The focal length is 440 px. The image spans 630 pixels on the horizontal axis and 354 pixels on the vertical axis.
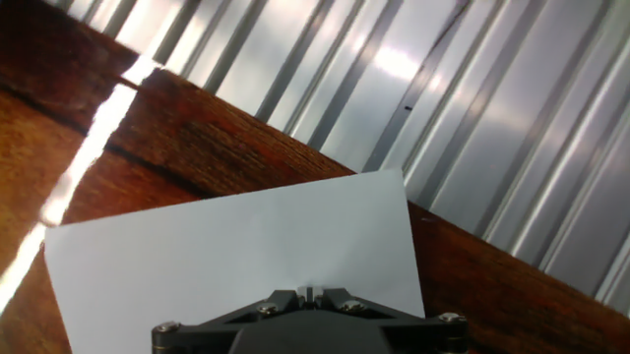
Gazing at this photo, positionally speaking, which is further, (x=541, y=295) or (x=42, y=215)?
(x=42, y=215)

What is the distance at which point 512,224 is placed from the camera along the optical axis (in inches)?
10.98

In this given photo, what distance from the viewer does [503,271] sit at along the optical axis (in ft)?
0.908

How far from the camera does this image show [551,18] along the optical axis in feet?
0.928

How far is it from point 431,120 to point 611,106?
11.1cm

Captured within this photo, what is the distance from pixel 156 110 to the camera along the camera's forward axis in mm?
294

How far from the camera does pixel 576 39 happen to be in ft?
0.923

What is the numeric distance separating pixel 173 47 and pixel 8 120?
0.399 ft

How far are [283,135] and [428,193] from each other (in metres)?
0.100

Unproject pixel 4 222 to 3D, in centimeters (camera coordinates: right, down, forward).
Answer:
(-20.8, 3.3, 29.6)

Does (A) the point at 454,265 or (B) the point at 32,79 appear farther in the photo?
(B) the point at 32,79

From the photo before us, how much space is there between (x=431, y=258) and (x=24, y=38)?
1.006ft

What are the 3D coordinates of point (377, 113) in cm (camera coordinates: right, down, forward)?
(3.9, -3.9, 28.8)

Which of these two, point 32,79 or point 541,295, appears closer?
point 541,295

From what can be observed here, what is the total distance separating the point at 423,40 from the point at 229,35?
12.7 cm

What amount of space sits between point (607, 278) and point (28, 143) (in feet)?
1.250

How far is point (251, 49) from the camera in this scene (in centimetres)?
29.4

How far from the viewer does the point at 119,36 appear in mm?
298

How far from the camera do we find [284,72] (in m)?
0.293

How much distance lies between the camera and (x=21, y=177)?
0.973 feet

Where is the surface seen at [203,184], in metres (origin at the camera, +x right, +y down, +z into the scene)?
(-0.075, 0.007, 0.291)
